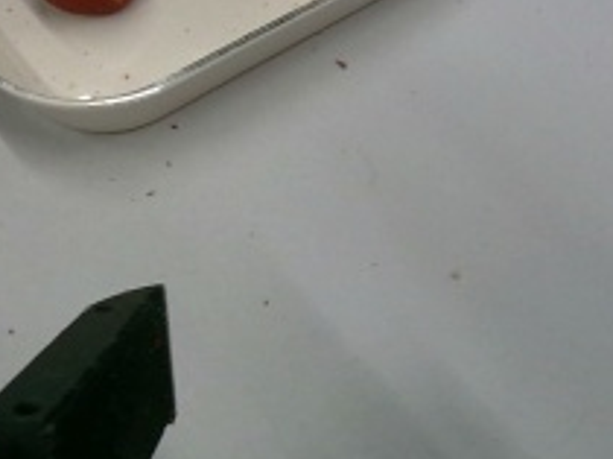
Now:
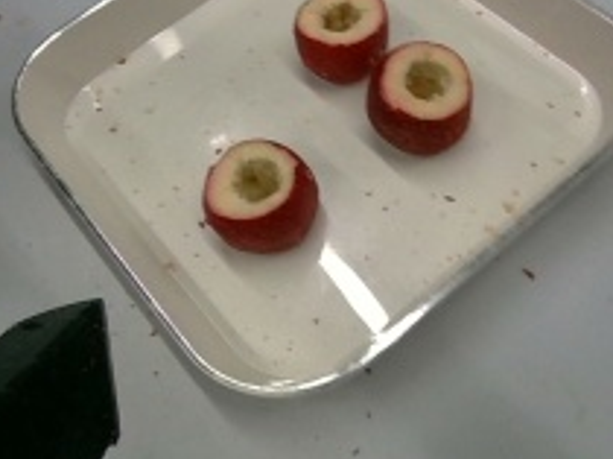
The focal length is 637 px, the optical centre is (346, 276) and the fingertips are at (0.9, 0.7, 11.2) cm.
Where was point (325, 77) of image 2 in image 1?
out of view
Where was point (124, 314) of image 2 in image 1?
out of view
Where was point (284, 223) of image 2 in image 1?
out of view
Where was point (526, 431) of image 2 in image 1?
[321, 186]
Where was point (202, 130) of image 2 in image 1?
out of view
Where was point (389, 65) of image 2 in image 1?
out of view
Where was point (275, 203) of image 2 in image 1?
out of view
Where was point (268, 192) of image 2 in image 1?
out of view
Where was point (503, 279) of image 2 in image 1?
[316, 64]
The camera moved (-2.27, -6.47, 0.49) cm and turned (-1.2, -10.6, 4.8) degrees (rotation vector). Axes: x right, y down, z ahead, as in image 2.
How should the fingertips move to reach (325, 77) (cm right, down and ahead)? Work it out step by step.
Match in image 1: out of view, so can't triangulate
Estimated depth ~ 19.7 cm
Right of the camera = (x - centre x) * depth / focal length = (325 - 346) * 19.7 / 637 = -0.6 cm
Down from the camera = (y - centre y) * depth / focal length = (77 - 276) * 19.7 / 637 = -6.2 cm
Offset = (right, down, depth) - fingertips = (-0.6, -6.2, 19.7) - (0.9, 0.7, 11.2) = (-1.5, -6.9, 8.5) cm
Between the fingers? no
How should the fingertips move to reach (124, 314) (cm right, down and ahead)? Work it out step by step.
Match in image 1: out of view, so can't triangulate
Estimated depth ~ 18.1 cm
Right of the camera = (x - centre x) * depth / focal length = (124 - 346) * 18.1 / 637 = -6.3 cm
Down from the camera = (y - centre y) * depth / focal length = (314 - 276) * 18.1 / 637 = 1.1 cm
Offset = (right, down, depth) - fingertips = (-6.3, 1.1, 18.1) - (0.9, 0.7, 11.2) = (-7.2, 0.4, 6.9) cm
Between the fingers? no
